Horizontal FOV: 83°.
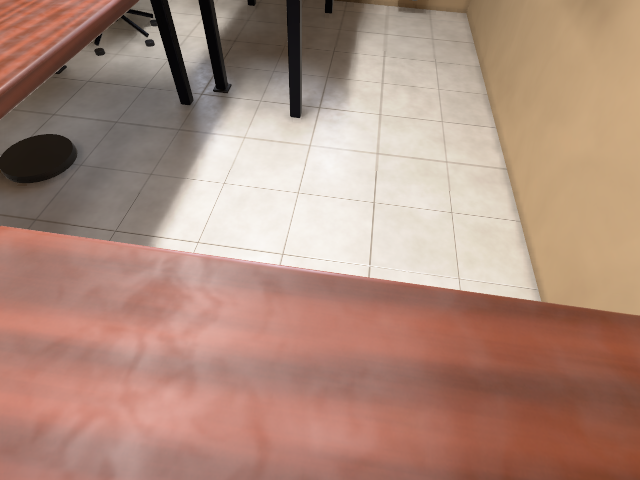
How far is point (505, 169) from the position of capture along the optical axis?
1.815m

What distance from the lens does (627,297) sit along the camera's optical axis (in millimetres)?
965

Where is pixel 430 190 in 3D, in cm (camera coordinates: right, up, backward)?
(52.0, 23.3, -170.4)

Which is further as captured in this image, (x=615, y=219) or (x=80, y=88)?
(x=80, y=88)

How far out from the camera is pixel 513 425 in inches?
9.03

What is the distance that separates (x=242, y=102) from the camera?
209.0cm

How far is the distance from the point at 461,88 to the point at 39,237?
96.79 inches

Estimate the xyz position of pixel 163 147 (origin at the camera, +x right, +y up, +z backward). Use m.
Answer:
(-0.788, 0.466, -1.822)

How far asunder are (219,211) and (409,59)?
177.8 cm

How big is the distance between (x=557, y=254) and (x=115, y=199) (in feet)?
5.890

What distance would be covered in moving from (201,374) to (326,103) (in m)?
2.077

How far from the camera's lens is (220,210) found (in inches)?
62.18

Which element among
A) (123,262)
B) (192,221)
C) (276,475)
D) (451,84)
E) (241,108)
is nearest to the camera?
(276,475)

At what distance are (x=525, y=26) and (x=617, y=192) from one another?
122.9 centimetres

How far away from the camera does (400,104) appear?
7.014 ft

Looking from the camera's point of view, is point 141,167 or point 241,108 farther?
point 241,108

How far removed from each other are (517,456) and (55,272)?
0.350m

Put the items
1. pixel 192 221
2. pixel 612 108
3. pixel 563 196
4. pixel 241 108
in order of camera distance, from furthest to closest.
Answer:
pixel 241 108 > pixel 192 221 > pixel 563 196 > pixel 612 108

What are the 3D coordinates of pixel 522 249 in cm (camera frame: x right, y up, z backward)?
(84.5, -4.0, -150.9)

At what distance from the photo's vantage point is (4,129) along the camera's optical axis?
6.110 feet

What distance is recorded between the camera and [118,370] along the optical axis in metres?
0.241

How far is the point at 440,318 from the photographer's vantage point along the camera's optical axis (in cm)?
27.3

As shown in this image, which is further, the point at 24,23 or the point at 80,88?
the point at 80,88
